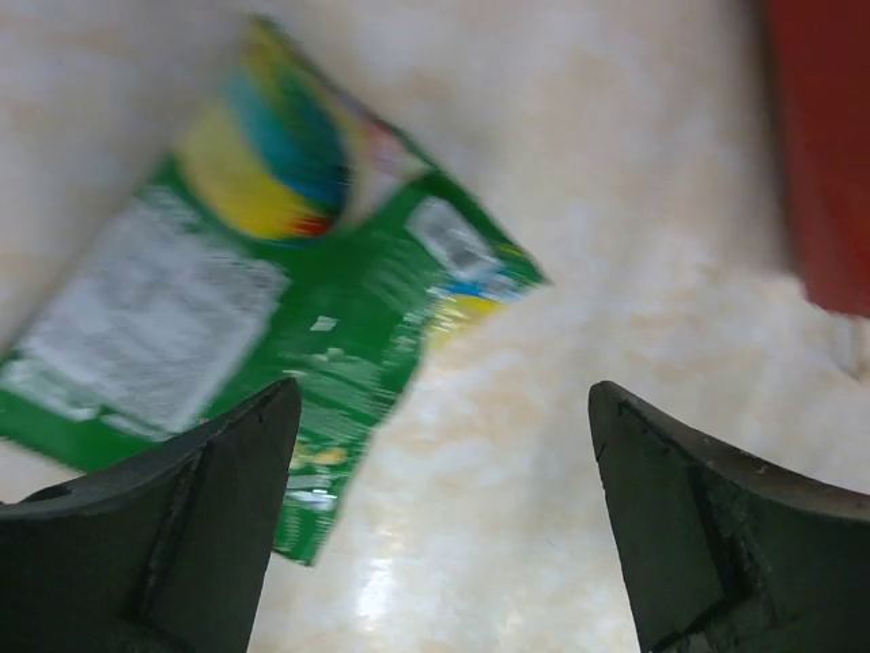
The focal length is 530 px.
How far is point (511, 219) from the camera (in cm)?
23.1
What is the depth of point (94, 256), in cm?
17.0
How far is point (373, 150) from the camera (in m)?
0.17
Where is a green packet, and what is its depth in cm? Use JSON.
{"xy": [294, 244], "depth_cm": 17.0}
